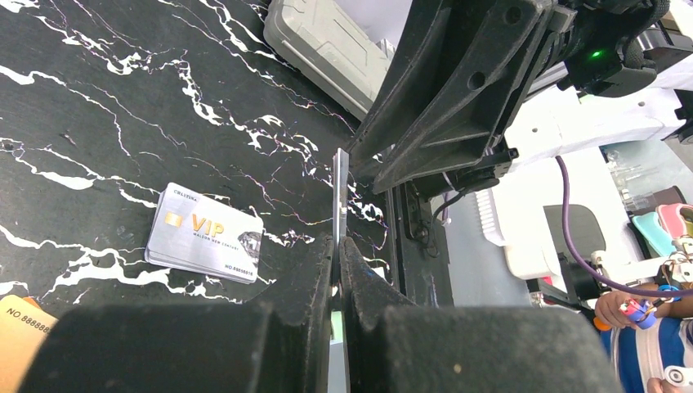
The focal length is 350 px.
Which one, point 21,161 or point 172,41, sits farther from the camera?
point 172,41

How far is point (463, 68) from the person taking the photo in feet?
0.59

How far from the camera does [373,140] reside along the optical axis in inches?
8.82

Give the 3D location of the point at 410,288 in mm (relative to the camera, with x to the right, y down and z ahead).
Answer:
(92, 116, 462)

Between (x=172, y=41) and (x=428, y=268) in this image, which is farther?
(x=428, y=268)

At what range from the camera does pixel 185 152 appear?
0.29 m

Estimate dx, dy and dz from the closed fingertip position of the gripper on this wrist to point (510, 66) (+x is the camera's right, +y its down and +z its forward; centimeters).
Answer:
(9.0, -8.6, 3.1)

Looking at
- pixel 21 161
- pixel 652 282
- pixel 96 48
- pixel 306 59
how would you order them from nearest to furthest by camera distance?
1. pixel 21 161
2. pixel 96 48
3. pixel 306 59
4. pixel 652 282

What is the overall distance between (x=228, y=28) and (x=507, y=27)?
30.0 cm

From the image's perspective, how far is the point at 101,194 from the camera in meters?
0.23

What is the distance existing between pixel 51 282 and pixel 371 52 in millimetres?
441

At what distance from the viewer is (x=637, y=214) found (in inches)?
78.44

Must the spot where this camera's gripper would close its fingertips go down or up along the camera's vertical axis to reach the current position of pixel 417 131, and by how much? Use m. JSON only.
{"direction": "up", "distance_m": 0.055}

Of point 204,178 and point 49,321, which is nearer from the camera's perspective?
point 49,321

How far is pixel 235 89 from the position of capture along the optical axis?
13.71 inches

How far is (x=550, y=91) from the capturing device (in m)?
0.44

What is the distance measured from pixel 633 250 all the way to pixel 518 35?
7.572ft

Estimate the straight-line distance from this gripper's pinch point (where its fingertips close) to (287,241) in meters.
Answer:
0.19

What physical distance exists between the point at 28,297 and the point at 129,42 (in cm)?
20.1

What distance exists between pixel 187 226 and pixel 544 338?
0.860 feet

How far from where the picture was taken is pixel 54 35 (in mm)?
241

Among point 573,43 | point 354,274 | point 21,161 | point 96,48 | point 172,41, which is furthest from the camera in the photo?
point 172,41

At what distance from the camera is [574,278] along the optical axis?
99.6cm

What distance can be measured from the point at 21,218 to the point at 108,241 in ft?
0.15

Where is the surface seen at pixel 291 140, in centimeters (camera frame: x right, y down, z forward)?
(-5.3, -6.4, 38.4)

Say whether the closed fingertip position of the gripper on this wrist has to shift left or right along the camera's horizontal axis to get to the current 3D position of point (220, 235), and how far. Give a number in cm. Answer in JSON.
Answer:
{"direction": "left", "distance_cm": 9.1}

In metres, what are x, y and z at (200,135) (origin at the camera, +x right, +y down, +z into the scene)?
(-0.119, -0.055, 0.302)
